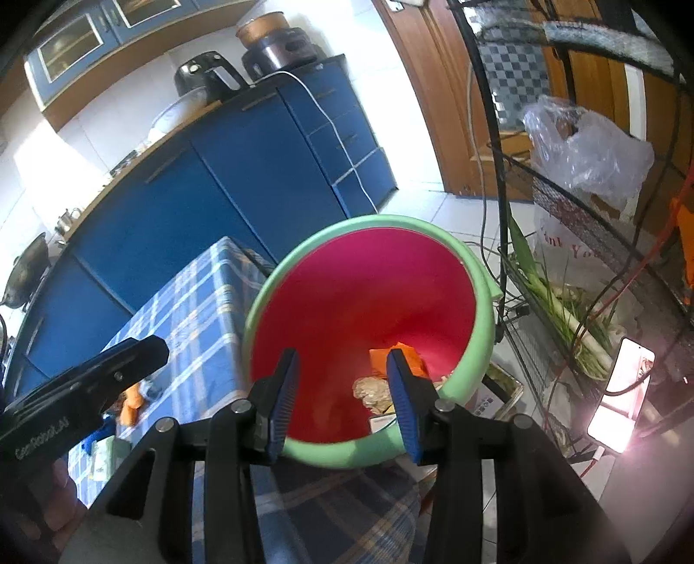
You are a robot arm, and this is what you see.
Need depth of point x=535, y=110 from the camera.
around 186mm
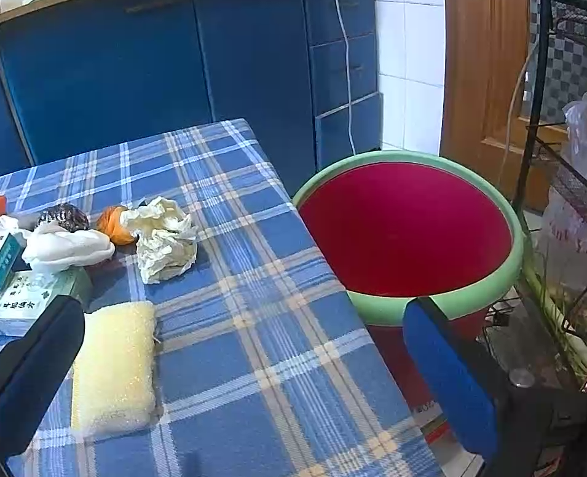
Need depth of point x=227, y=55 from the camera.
around 866mm
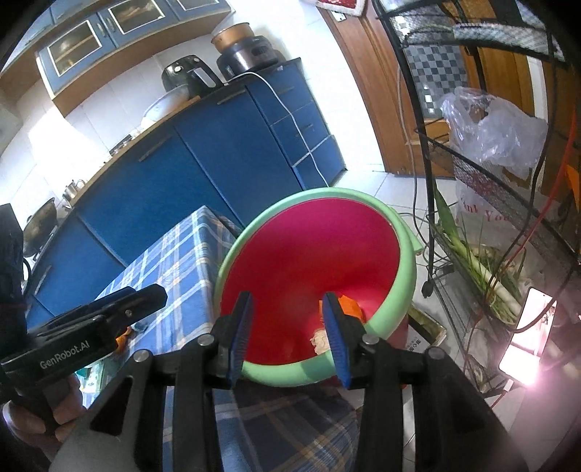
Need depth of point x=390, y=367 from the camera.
around 61mm
